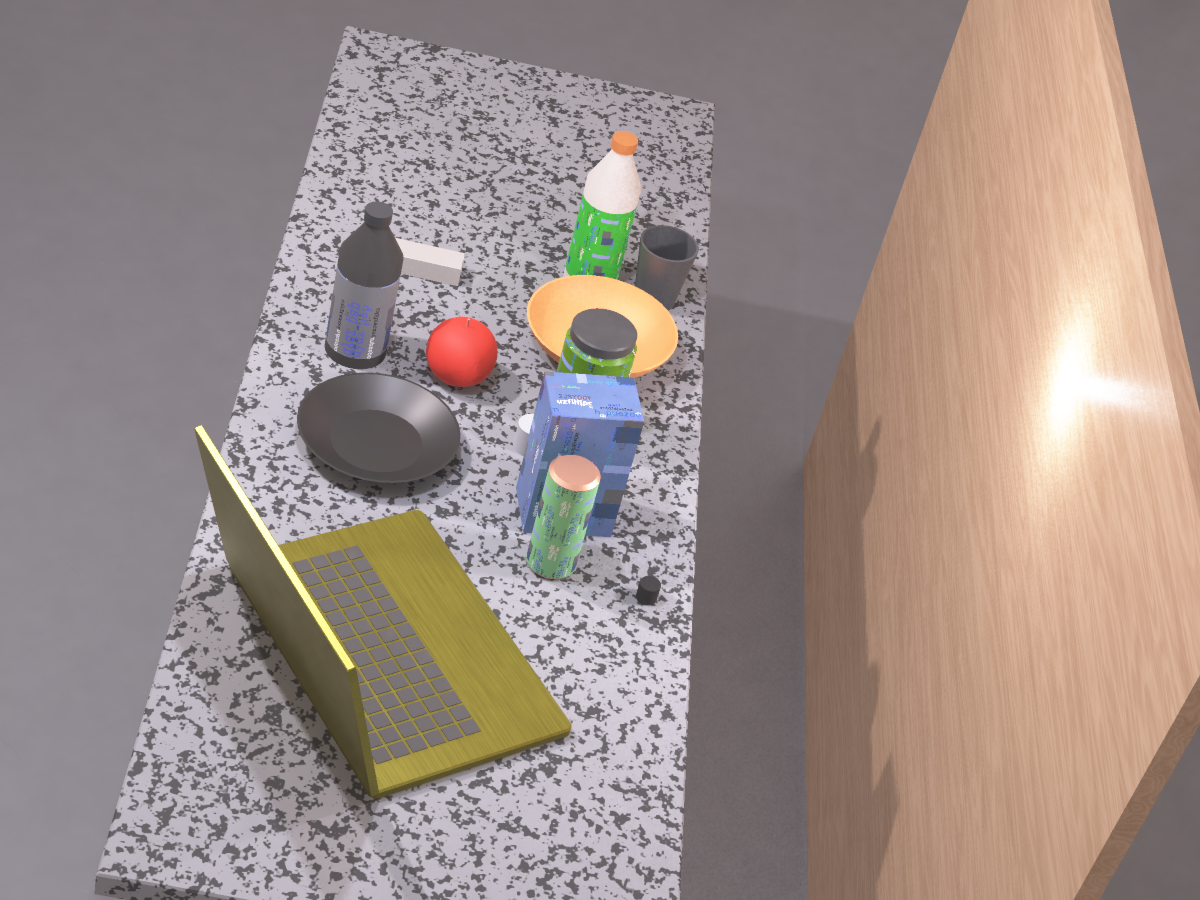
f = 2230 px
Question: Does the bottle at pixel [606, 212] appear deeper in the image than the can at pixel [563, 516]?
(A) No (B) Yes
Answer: B

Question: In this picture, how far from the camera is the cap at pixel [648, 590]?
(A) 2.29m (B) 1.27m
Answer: A

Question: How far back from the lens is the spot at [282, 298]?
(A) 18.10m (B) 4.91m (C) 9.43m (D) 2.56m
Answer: D

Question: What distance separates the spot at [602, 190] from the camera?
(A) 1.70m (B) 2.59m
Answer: B

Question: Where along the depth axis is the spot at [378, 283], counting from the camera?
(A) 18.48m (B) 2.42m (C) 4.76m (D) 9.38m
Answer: B

